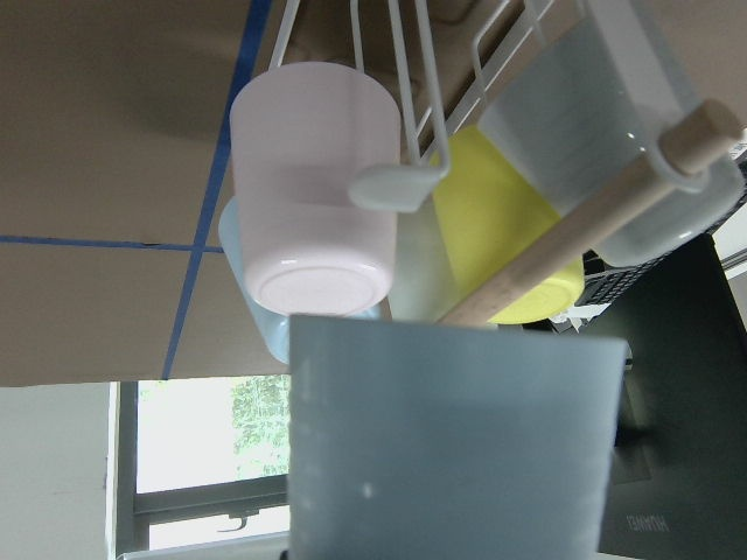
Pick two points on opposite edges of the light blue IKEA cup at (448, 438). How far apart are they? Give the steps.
Physical size ≈ 5.4 cm
Endpoints: (291, 437), (613, 440)
Apparent size = sqrt((613 - 291)^2 + (440 - 437)^2) = 322 px
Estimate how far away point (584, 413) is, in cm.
8.2
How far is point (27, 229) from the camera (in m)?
0.405
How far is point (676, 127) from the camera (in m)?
0.136
